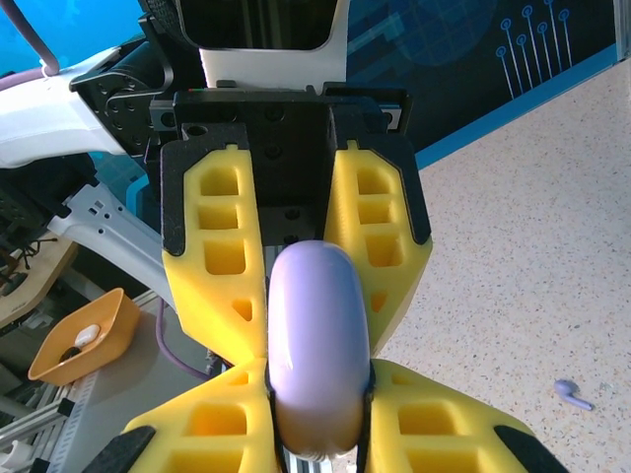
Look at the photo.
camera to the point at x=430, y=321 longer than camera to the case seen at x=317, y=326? yes
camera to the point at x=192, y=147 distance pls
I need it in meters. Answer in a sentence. From the viewpoint of this photo, the point at x=192, y=147 is 0.114 meters away.
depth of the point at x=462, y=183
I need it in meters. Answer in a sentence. The camera sees the point at x=462, y=183 at a depth of 0.628 meters.
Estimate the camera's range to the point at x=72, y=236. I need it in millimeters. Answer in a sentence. The point at x=72, y=236 lies at roughly 418 millimeters from the camera.
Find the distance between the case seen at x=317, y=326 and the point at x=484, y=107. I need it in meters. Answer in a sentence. The real-world distance between the case seen at x=317, y=326 and the point at x=484, y=107 is approximately 0.791 meters.
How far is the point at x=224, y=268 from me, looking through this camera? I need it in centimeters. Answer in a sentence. Looking through the camera, the point at x=224, y=268 is about 10.4 centimeters away.
